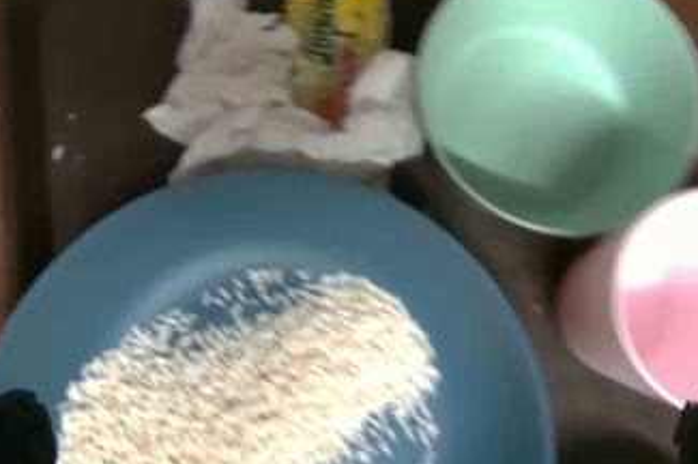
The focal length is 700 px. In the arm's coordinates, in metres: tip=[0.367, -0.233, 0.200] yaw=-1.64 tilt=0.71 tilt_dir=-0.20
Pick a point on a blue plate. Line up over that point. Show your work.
Blue plate: at (228, 224)
Spot straight below the gripper: (307, 383)
Gap right in the image ≈ -0.034 m
Gap up in the image ≈ 0.061 m
Image right, in the arm's axes = (cos(yaw), sin(yaw)) = (cos(-1.64), sin(-1.64)) = (-0.069, -0.998)
Image up, in the arm's axes = (-sin(yaw), cos(yaw)) = (0.998, -0.069)
Move = gap right × image right + gap up × image up = -0.034 × (-0.069, -0.998) + 0.061 × (0.998, -0.069) = (0.063, 0.030) m
Goal = tip + move = (0.367, -0.233) + (0.063, 0.030) = (0.430, -0.203) m
Distance to move = √(0.063² + 0.030²) = 0.070 m
Lined up already (within 0.02 m)? 0.070 ≥ 0.02, so no
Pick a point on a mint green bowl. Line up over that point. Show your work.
Mint green bowl: at (563, 84)
Spot straight below the gripper: (307, 383)
Gap right in the image ≈ 0.114 m
Gap up in the image ≈ 0.134 m
Image right, in the arm's axes = (cos(yaw), sin(yaw)) = (cos(-1.64), sin(-1.64)) = (-0.069, -0.998)
Image up, in the arm's axes = (-sin(yaw), cos(yaw)) = (0.998, -0.069)
Move = gap right × image right + gap up × image up = 0.114 × (-0.069, -0.998) + 0.134 × (0.998, -0.069) = (0.126, -0.123) m
Goal = tip + move = (0.367, -0.233) + (0.126, -0.123) = (0.493, -0.356) m
Distance to move = √(0.126² + (-0.123)²) = 0.176 m
Lined up already (within 0.02 m)? 0.176 ≥ 0.02, so no
